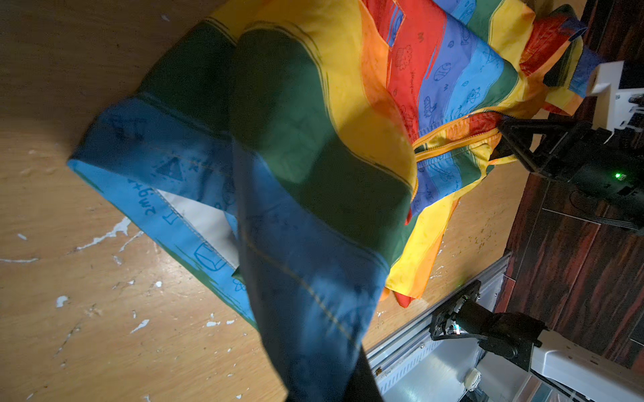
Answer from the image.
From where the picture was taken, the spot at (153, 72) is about 13 centimetres away.
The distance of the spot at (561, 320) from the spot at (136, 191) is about 95 centimetres.
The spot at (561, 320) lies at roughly 62 centimetres from the camera.
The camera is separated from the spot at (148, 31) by 12 centimetres.
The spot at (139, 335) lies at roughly 17 centimetres from the camera.
